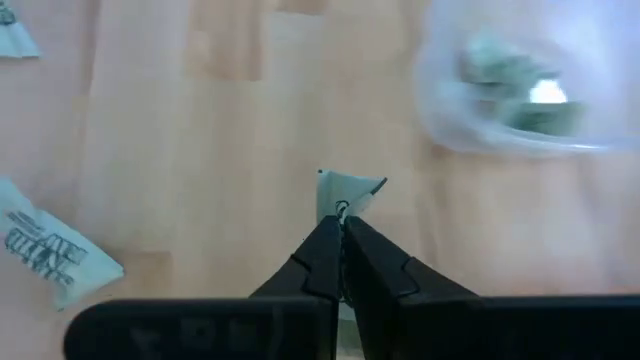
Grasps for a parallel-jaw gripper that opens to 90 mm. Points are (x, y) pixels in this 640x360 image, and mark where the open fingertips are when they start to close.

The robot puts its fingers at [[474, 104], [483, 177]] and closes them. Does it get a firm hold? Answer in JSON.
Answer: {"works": true}

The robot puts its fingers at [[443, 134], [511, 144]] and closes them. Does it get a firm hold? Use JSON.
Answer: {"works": false, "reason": "finger_hits_object"}

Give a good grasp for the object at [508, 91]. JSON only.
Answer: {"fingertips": [[467, 75], [577, 161]]}

